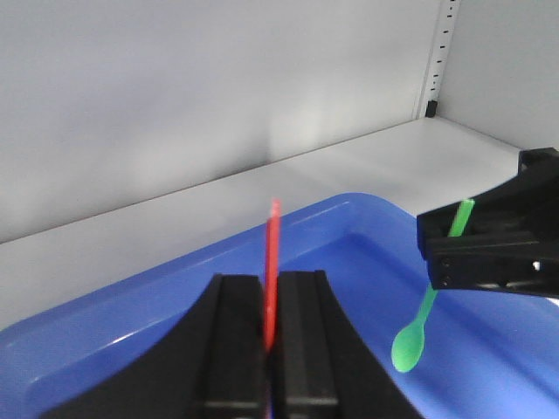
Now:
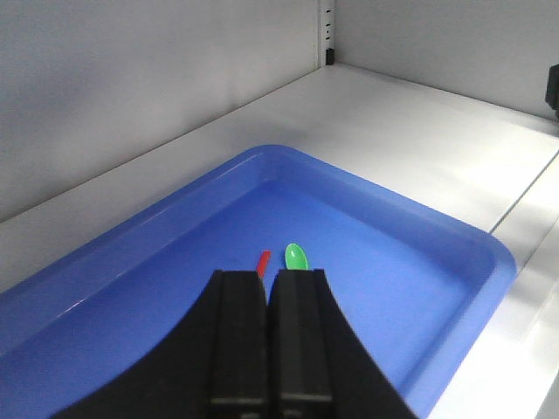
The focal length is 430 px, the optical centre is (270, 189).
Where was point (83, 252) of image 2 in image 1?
[146, 277]
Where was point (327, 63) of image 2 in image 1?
[427, 115]
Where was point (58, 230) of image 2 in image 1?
[123, 245]
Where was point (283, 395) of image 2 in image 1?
on the gripper
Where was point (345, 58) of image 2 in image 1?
[448, 113]
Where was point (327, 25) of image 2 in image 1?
[435, 76]
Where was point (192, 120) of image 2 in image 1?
[276, 153]
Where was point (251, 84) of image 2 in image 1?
[342, 125]
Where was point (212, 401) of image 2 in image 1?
on the gripper
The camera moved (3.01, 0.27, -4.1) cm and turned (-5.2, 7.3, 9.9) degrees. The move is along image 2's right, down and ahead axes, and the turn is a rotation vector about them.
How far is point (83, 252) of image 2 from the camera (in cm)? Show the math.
Match in image 1: (146, 277)
Lens distortion: small
With the camera's turn undone = (146, 277) rotated by (5.2, -7.3, -9.9) degrees = (101, 265)
Shift in x = 101 − 83 = 18 px
Pixels from centre = 101 − 270 = -169 px
Depth = (focal length × move right − pixels from centre × move ahead) / shift = (430 × 3.01 − (-169) × (-4.1)) / 18 = (1294.3 − 692.9) / 18 = 601.4 / 18 = 33.4 cm
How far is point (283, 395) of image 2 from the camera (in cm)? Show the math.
Match in image 1: it moves with the camera, so can't triangulate
Estimated depth ≈ 7.3 cm
